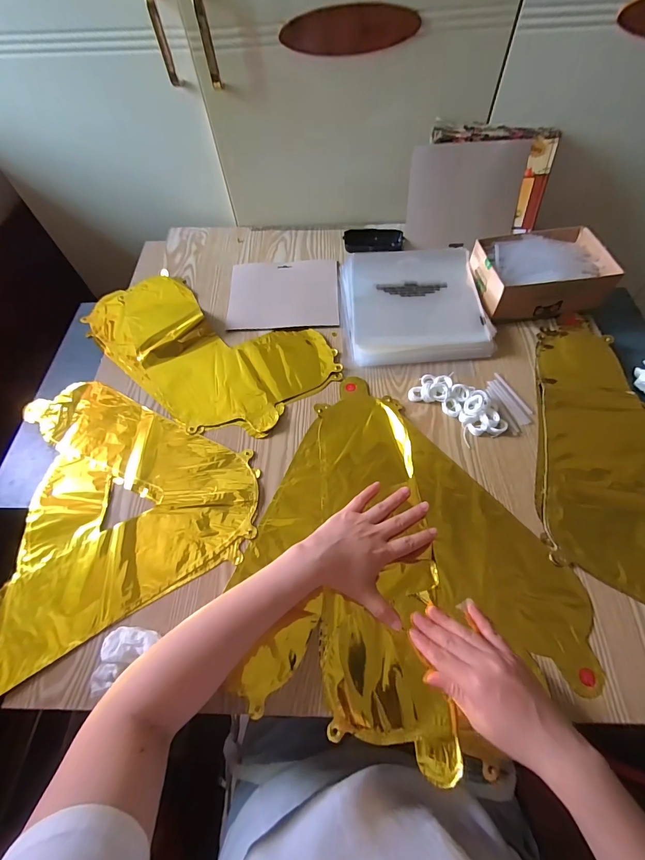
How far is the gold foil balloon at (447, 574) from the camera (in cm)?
41.9
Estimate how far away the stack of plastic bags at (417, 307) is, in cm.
59.3
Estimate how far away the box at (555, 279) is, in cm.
58.0
